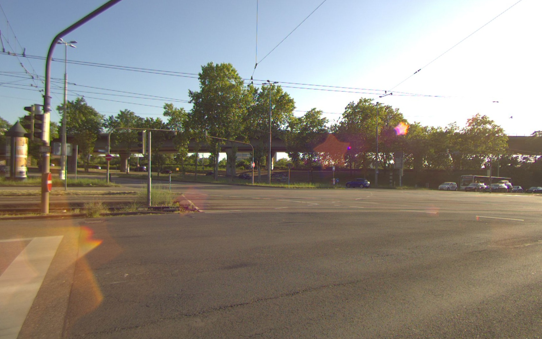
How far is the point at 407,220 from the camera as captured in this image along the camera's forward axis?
10.2m

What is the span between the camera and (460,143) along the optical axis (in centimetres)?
7602

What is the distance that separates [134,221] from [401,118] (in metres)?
77.3

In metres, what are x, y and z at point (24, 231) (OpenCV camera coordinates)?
(-5.50, 1.32, 7.07)

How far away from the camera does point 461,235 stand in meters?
7.66

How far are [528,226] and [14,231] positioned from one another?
45.4ft

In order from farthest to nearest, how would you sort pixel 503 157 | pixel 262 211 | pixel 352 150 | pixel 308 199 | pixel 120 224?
pixel 503 157
pixel 352 150
pixel 308 199
pixel 262 211
pixel 120 224

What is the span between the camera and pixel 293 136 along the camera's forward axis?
73964 mm

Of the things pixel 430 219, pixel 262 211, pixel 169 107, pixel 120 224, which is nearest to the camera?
pixel 120 224

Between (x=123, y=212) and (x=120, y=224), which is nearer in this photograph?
(x=120, y=224)

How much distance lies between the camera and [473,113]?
7570 centimetres

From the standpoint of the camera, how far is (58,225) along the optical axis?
25.8ft

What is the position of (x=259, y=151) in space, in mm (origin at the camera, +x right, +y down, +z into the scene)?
(-1988, -2969, 53251)

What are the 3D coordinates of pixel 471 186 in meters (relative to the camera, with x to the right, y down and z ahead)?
(32.92, 2.68, 50.15)

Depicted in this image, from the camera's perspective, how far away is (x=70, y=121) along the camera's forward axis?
64213 mm

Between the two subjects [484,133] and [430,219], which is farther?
[484,133]

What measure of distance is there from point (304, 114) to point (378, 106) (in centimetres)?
1809

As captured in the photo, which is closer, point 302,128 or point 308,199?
point 308,199

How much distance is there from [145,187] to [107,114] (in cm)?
6591

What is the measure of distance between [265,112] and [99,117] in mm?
47438

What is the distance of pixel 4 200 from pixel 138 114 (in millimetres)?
65797

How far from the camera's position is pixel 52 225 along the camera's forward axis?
25.7 feet

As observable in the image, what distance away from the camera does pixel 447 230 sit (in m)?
8.42
